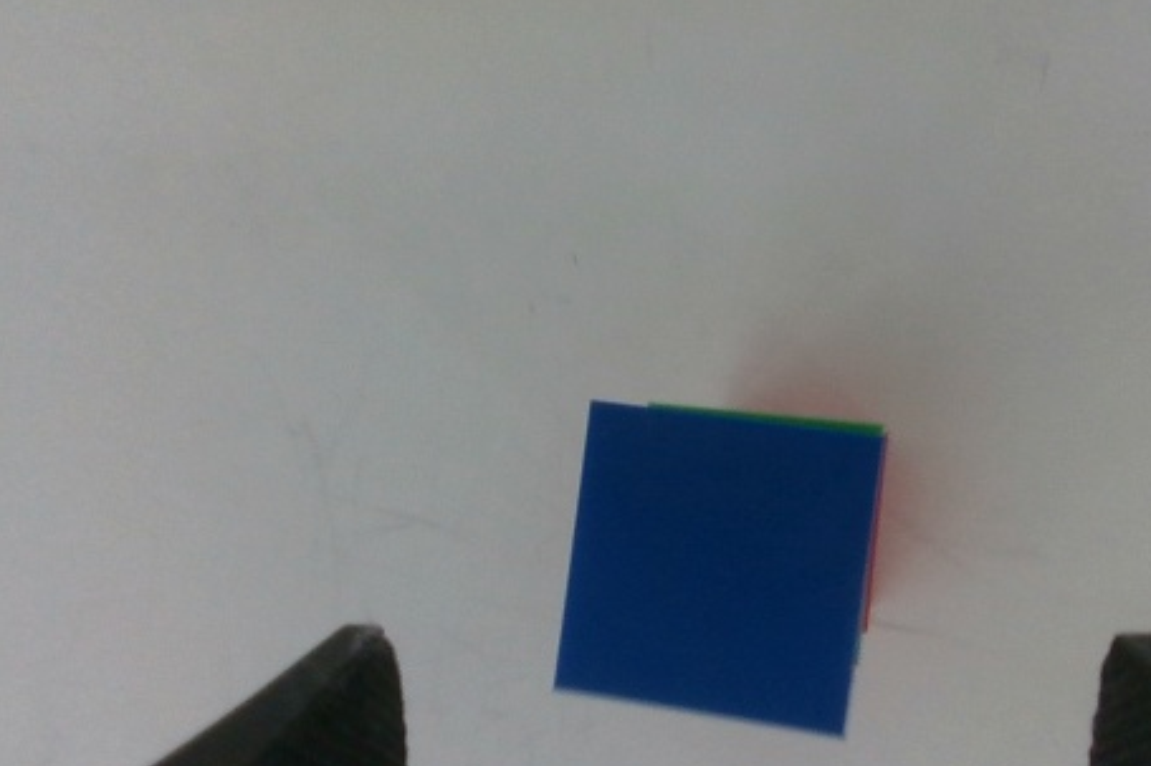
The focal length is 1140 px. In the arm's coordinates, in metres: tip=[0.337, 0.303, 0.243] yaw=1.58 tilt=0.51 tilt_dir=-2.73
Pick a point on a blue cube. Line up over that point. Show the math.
Blue cube: pixel (714, 562)
Going straight down, the gripper lands at: (822, 642)
Offset right in the image ≈ -0.019 m
Offset up in the image ≈ 0.013 m
Image right, in the arm's axes = (cos(yaw), sin(yaw)) = (cos(1.58), sin(1.58)) = (-0.009, 1.000)
Image up, in the arm's axes = (-sin(yaw), cos(yaw)) = (-1.000, -0.009)
Move = offset right × image right + offset up × image up = -0.019 × (-0.009, 1.000) + 0.013 × (-1.000, -0.009) = (-0.013, -0.019) m
New position = tip + move = (0.337, 0.303) + (-0.013, -0.019) = (0.324, 0.284) m
Distance to move = √((-0.013)² + (-0.019)²) = 0.023 m
Lined up already (within 0.02 m)? 0.023 ≥ 0.02, so no
